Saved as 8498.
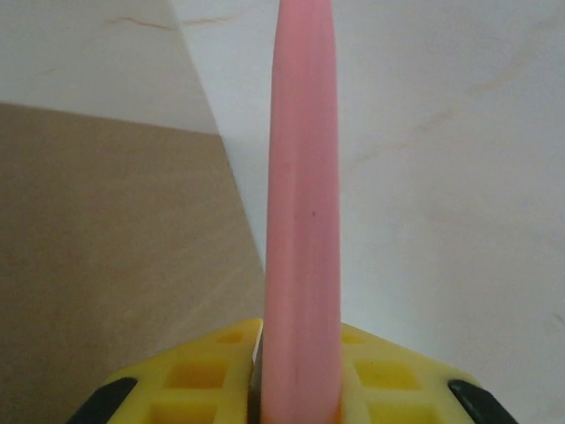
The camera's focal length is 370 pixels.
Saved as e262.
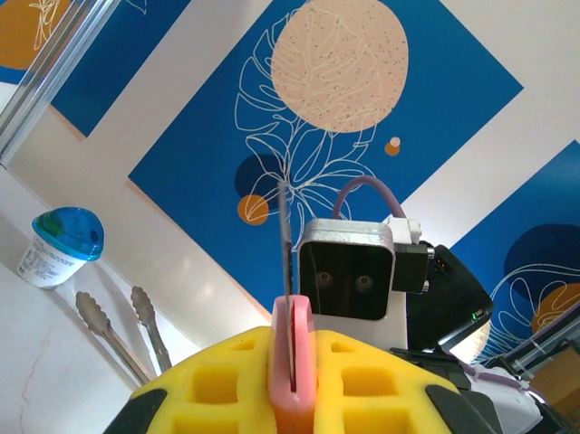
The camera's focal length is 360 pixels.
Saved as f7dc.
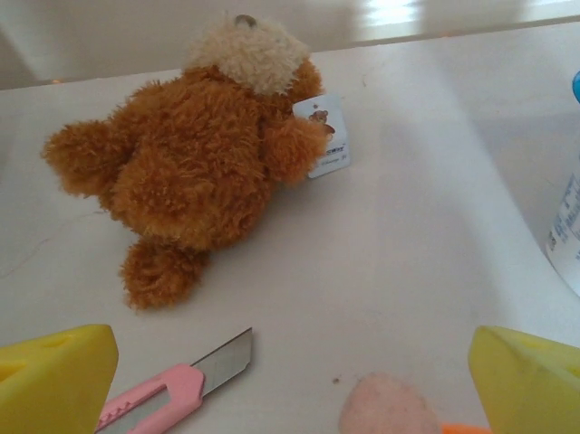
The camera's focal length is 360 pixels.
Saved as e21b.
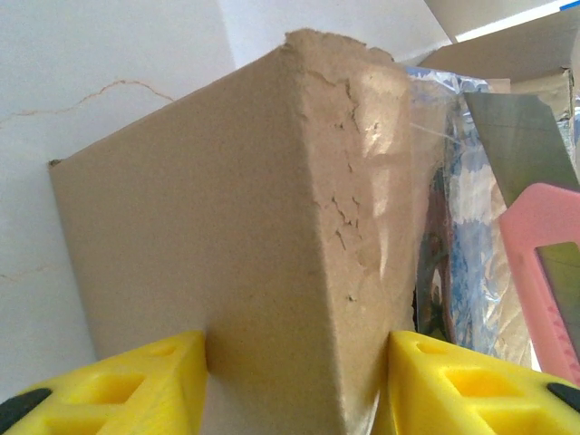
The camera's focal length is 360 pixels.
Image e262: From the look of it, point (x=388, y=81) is 0.62 m from the camera.
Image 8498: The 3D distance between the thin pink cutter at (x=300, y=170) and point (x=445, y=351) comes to 0.18 m.
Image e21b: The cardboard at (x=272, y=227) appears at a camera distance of 0.07 m.
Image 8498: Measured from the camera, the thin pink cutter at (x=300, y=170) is 0.07 m away.
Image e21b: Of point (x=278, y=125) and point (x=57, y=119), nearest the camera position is point (x=278, y=125).
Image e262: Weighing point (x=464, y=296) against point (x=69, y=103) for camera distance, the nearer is point (x=464, y=296).
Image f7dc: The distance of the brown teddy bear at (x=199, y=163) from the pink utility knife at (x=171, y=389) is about 0.11 m.
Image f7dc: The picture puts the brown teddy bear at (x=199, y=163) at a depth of 0.17 m.
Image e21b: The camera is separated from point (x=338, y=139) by 0.06 m.
